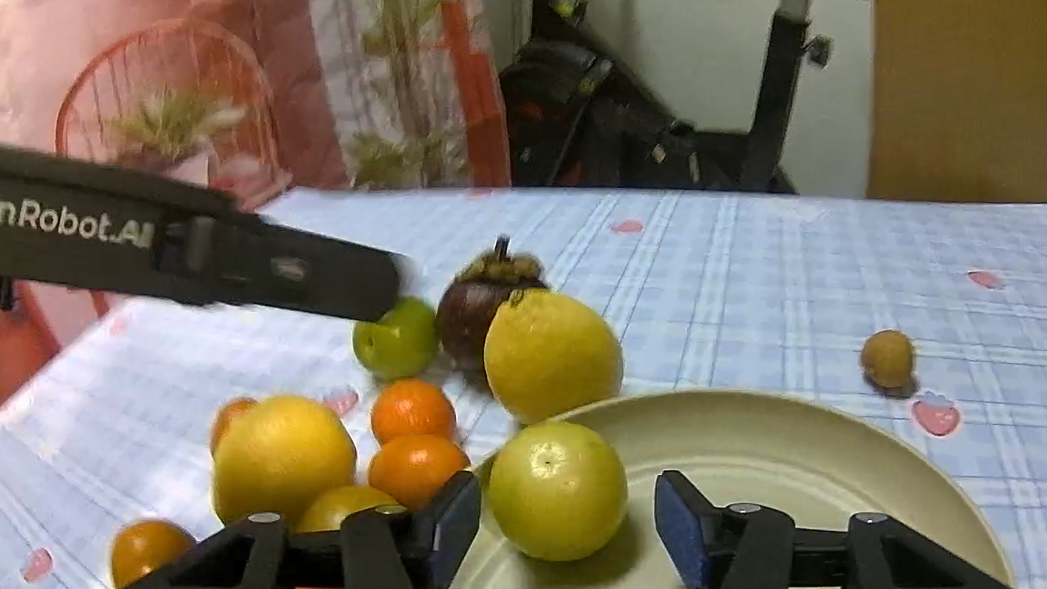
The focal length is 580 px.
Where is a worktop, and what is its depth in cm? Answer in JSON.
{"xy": [800, 271], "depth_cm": 33.5}
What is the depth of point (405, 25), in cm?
96.3
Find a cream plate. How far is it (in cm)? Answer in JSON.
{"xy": [838, 457], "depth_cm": 18.6}
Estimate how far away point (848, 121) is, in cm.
101.4
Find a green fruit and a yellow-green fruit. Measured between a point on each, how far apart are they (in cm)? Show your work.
Green fruit: at (398, 337), depth: about 26.6 cm
Yellow-green fruit: at (557, 491), depth: about 16.0 cm
Gap in the image plane: about 8.6 cm
Depth gap = 26.6 - 16.0 = 10.6 cm
Straight-line distance = sqrt(gap in the image plane^2 + depth gap^2) = sqrt(8.6^2 + 10.6^2) = 13.6 cm
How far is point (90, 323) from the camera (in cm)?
72.6
